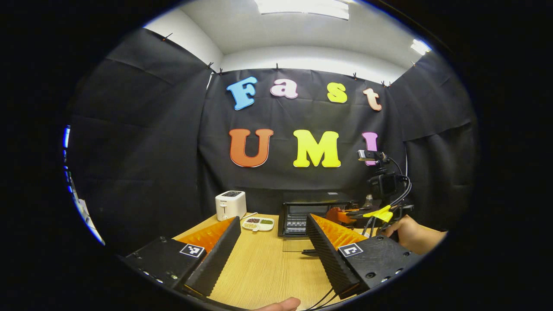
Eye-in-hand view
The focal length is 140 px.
[INFO] depth to point (331, 174): 34.8 inches
[INFO] measured distance point (265, 71) to point (331, 174): 45.5 inches
[INFO] excess range of point (265, 71) relative to point (373, 126): 5.7 inches
[INFO] nearest pick (point (207, 80), point (338, 204)): point (338, 204)
[INFO] depth to point (302, 147): 37.2 inches
[INFO] point (363, 124)–point (302, 147) distance: 22.4 inches
[INFO] spatial distance point (373, 126) to point (338, 204): 34.0 inches
